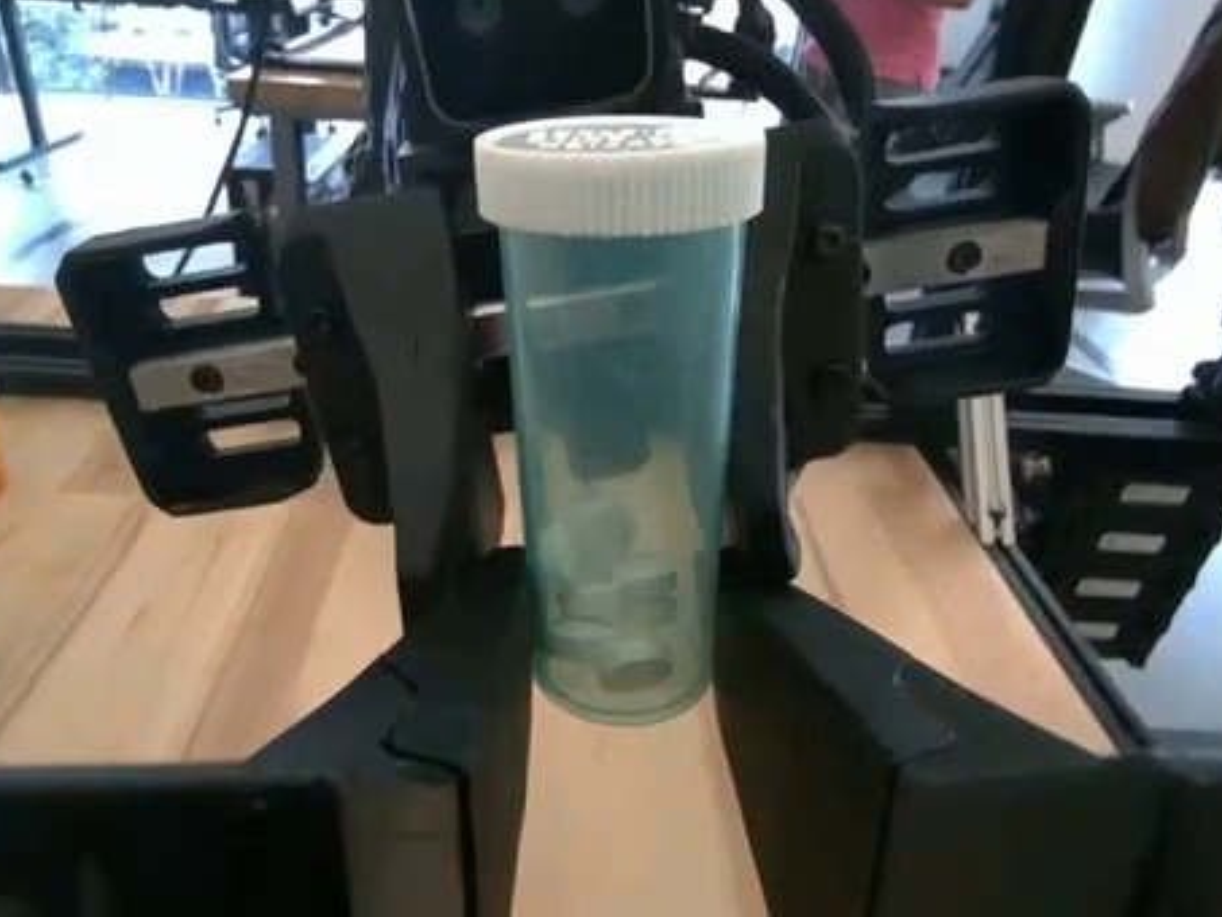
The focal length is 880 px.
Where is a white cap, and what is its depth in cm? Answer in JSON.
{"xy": [608, 173], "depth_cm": 7.5}
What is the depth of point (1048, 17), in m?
0.456
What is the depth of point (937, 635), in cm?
43.8
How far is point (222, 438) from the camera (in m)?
0.179
